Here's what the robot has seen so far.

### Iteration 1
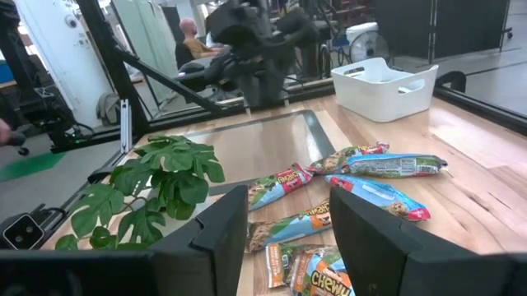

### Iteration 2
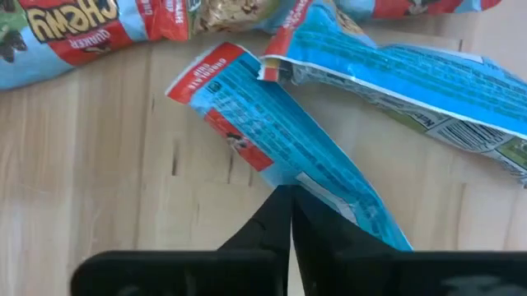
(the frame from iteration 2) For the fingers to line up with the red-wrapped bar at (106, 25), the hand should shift 0.07 m left.
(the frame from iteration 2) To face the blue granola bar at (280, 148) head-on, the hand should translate 0.00 m left and 0.02 m up.
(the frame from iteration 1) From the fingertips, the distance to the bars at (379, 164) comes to 0.28 m.
